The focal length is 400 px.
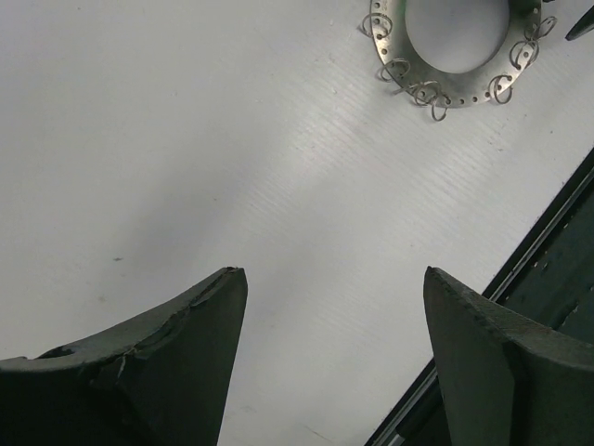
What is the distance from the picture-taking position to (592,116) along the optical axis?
0.32 m

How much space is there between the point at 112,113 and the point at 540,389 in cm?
32.7

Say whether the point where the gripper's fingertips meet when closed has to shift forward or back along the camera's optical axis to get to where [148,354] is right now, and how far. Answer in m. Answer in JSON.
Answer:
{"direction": "back", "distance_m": 0.072}

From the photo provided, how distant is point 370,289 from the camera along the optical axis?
34.6 centimetres

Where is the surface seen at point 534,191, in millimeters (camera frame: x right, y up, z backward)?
(209, 28, -334)

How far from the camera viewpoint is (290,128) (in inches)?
12.59

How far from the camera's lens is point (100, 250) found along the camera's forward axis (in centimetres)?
33.2

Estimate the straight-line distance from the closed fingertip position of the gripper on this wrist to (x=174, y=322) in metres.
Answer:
0.07

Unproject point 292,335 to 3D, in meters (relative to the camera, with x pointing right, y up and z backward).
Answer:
(-0.003, -0.098, -0.351)

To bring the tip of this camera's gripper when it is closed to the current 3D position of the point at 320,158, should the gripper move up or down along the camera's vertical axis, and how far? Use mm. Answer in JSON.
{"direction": "up", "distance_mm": 71}

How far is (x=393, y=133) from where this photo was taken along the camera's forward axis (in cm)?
32.2

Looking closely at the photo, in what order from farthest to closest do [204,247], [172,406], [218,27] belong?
1. [204,247]
2. [218,27]
3. [172,406]

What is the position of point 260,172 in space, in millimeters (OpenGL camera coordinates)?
(-28, 40, -325)

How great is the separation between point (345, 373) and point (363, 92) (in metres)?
0.24

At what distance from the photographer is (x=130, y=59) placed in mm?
308

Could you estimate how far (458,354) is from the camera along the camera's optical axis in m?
0.10

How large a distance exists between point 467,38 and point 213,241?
261 mm

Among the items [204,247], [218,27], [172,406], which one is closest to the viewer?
[172,406]

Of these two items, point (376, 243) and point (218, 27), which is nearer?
point (218, 27)

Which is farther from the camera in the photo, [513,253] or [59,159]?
[513,253]

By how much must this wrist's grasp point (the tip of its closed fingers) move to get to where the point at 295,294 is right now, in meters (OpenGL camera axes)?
(-0.014, -0.041, -0.196)

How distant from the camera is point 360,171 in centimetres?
32.7

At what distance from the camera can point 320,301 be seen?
34.6cm

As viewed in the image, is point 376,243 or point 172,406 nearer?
point 172,406

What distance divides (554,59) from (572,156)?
0.277 ft

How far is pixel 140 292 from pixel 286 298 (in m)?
0.12

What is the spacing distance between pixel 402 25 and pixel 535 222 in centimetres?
20.4
